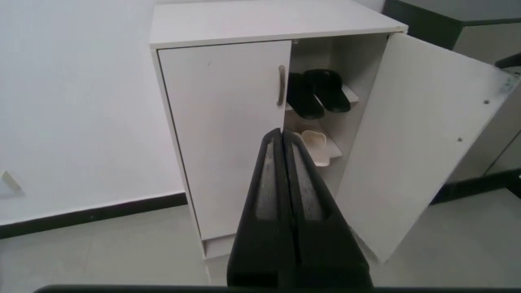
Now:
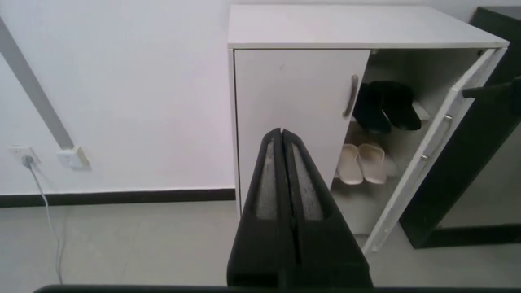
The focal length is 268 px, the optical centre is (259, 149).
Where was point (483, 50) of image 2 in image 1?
[390, 34]
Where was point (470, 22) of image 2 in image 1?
[381, 11]
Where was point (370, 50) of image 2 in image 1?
[292, 41]
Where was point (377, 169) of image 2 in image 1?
[321, 153]
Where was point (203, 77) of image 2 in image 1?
[137, 82]
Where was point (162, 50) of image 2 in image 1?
[87, 57]
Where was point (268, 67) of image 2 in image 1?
[195, 65]
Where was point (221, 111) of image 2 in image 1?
[162, 115]
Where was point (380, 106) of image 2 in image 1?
[313, 93]
